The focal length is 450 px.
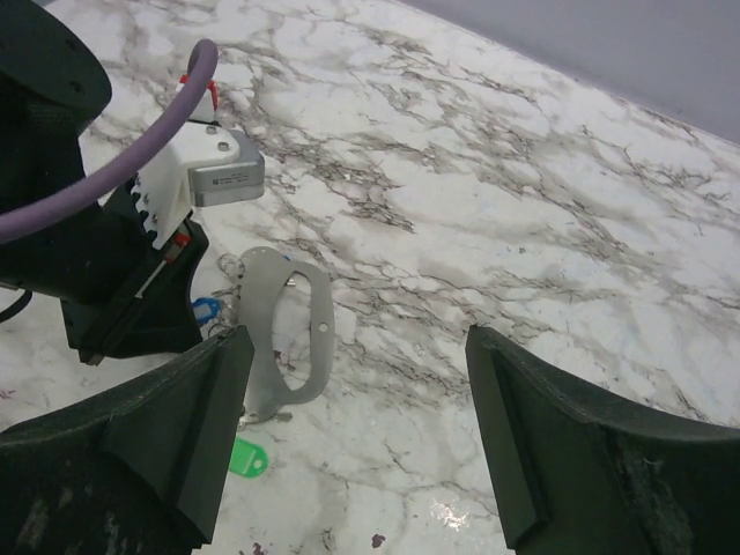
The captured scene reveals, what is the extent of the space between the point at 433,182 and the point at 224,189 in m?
0.27

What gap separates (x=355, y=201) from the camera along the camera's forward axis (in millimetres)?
441

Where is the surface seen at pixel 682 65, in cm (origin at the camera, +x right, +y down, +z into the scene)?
(35.4, -24.7, 51.2)

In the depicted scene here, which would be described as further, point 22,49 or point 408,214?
point 408,214

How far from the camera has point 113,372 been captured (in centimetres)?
34.3

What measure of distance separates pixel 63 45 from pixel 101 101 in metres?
0.03

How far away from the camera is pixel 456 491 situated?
320 mm

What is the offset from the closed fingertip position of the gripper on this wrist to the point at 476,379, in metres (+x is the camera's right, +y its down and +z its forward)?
(0.037, 0.011, -0.010)

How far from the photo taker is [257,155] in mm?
237

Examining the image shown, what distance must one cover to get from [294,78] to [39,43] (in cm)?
38.6

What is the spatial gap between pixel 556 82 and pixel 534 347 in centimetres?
36.3

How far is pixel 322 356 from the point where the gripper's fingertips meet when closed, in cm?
21.9

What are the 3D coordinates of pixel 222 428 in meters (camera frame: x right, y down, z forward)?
(-0.041, 0.040, 0.122)

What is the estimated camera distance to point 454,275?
1.340ft

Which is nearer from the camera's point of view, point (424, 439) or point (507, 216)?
point (424, 439)

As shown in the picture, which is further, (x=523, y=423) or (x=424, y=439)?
(x=424, y=439)

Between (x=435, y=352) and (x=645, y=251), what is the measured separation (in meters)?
0.24

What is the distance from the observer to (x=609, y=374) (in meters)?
0.37

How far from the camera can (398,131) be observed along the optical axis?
494 mm

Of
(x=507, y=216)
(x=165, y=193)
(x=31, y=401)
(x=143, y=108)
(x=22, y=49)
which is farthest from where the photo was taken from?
(x=143, y=108)

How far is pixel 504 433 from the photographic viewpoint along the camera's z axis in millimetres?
109

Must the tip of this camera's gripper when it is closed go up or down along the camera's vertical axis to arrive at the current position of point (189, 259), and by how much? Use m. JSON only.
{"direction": "up", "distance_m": 0.032}

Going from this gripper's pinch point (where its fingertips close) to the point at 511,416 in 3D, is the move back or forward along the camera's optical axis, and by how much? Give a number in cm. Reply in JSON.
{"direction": "back", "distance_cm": 4.6}

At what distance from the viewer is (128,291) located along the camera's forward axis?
24.8cm

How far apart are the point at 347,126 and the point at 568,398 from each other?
0.45 meters

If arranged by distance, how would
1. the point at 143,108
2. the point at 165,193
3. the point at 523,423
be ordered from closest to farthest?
the point at 523,423, the point at 165,193, the point at 143,108

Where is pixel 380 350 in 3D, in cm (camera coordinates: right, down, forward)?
(0.6, 5.7, 36.8)
